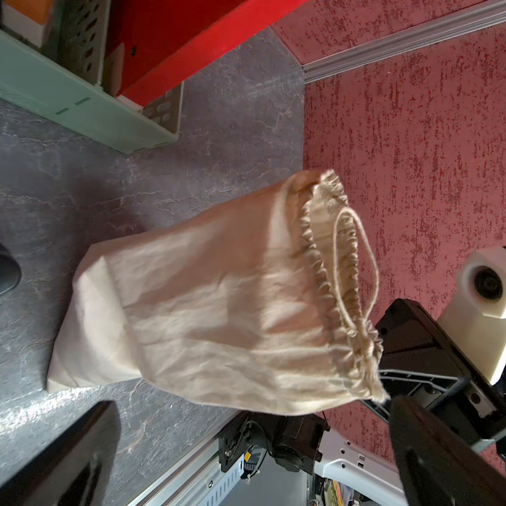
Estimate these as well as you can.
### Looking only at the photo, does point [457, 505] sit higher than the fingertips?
No.

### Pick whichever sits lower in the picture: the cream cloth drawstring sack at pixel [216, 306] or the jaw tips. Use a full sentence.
In the picture, the jaw tips appear lower than the cream cloth drawstring sack at pixel [216, 306].

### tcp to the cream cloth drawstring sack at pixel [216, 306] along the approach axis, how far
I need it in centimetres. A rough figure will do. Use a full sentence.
The approach depth from the fingertips to the cream cloth drawstring sack at pixel [216, 306] is about 7 centimetres.

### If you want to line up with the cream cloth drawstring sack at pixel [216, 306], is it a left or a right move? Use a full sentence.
To line up with the cream cloth drawstring sack at pixel [216, 306], the gripper must shift left.

